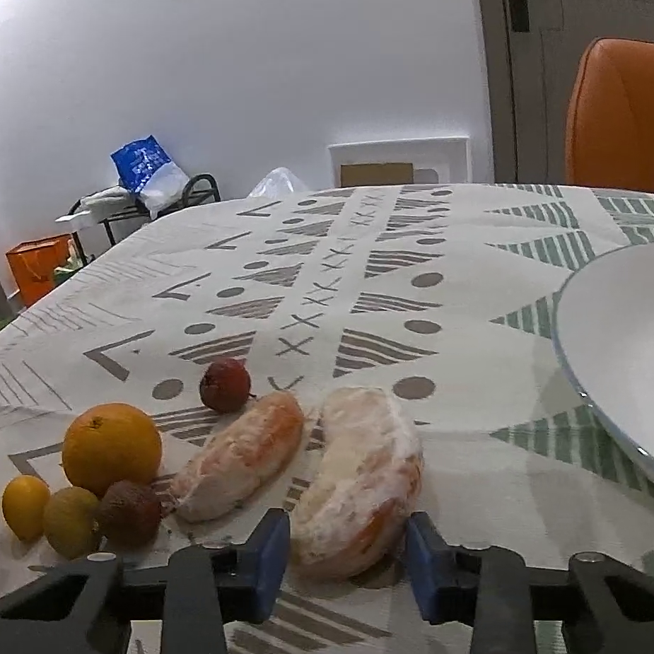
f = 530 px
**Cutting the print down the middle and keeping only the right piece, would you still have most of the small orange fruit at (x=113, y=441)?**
no

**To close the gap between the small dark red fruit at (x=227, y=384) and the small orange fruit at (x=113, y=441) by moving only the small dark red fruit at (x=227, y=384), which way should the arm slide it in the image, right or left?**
left

